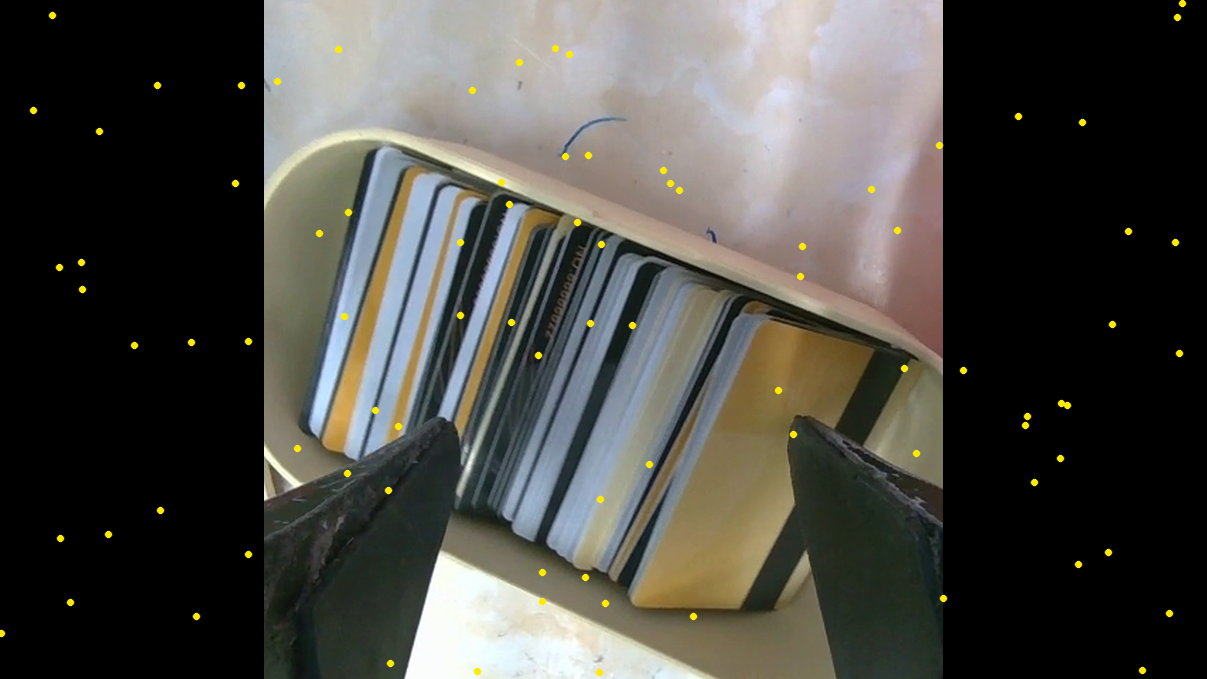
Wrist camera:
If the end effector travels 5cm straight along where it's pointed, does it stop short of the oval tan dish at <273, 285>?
no

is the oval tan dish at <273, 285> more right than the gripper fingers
no

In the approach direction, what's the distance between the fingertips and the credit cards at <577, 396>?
0.9cm

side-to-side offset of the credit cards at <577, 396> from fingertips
1.2cm to the left

